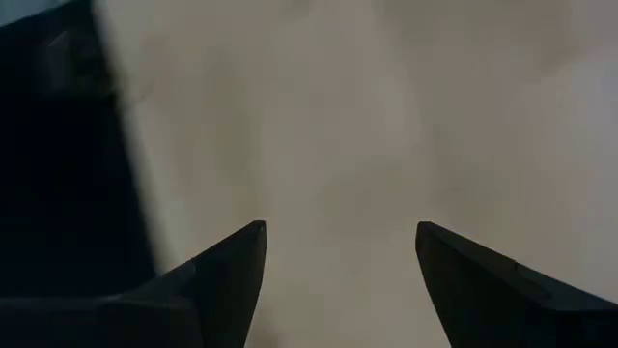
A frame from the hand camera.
### Which object lies further away from the lens, the surface at [66, 244] or the surface at [601, 81]?
surface at [66, 244]

### Find the distance between the surface at [193, 127] and the camera. In cm, please. Leave out the unit.
27.9

### Distance between the surface at [193, 127] and the surface at [562, 115] please
In cm, please. Leave out the unit.
27.9

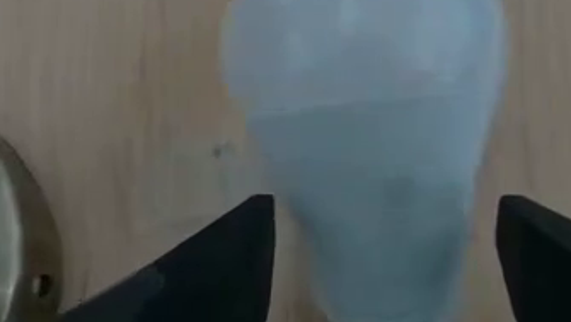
### Which object lies further away from the lens, the surface at [551, 217] or the surface at [420, 293]?
surface at [420, 293]

### Find the distance between the surface at [437, 210] and the camera. In cm, please. Leave out the unit.
11.9

### Distance between the surface at [181, 196] and the surface at [551, 217] please
In cm, please. Leave out the unit.
8.9

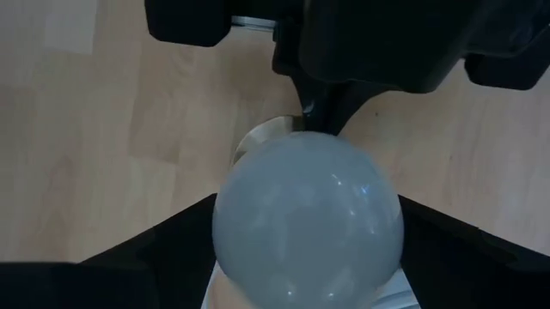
### Which object lies further away from the lens, the surface at [443, 286] or the surface at [26, 221]?
surface at [26, 221]

### Find the distance between the surface at [295, 198] and the camera. In cm, please. Leave out the unit.
7.5

### Distance between the surface at [211, 133] and the surface at [82, 69] please
In cm, please. Leave out the unit.
11.9

